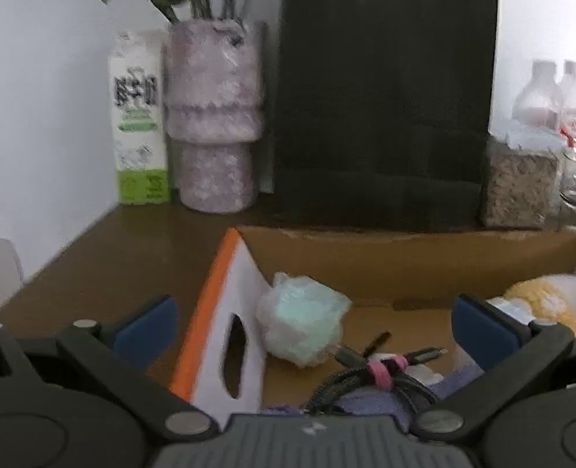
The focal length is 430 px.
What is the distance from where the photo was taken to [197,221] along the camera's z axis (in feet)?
1.735

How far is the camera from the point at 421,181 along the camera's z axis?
48.9cm

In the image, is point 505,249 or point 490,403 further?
point 505,249

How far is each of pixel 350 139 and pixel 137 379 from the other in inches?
17.44

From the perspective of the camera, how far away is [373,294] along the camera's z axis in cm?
35.9

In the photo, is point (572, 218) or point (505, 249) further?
point (572, 218)

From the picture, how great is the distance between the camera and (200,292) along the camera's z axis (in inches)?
15.29

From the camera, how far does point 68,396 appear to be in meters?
0.064

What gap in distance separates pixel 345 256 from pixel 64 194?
57.9 cm

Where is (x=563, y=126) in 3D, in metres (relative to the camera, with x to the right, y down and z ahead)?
(0.375, -0.140, 0.489)

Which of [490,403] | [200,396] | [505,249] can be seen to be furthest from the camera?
[505,249]

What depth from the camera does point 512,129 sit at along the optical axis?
0.482 meters

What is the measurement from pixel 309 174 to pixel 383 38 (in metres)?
0.180

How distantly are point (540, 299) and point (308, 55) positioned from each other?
0.349 m

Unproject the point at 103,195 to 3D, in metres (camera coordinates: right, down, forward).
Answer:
(-0.316, -0.060, 0.689)

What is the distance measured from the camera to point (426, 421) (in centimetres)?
6.2

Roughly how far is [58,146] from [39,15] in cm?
23.2

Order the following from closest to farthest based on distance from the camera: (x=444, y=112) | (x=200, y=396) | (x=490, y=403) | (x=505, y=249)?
(x=490, y=403) → (x=200, y=396) → (x=505, y=249) → (x=444, y=112)

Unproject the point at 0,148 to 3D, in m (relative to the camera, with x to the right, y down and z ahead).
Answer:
(-0.555, -0.147, 0.683)

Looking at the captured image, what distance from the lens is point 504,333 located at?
0.334 ft

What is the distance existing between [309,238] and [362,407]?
5.64 inches

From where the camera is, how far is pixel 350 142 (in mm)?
485
